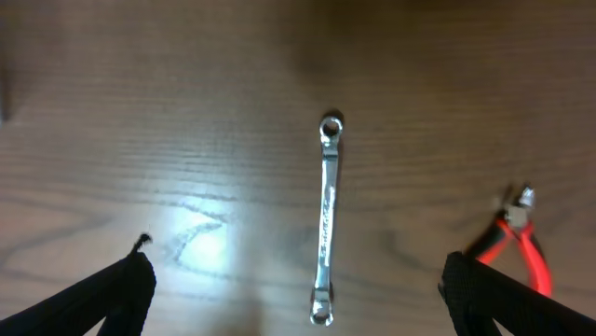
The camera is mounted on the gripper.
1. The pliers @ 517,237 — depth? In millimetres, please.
227 millimetres
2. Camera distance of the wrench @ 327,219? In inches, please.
9 inches
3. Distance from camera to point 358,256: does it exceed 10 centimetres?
yes
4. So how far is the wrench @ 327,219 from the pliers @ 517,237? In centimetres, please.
15 centimetres
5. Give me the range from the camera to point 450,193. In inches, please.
9 inches
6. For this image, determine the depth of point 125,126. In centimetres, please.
21 centimetres
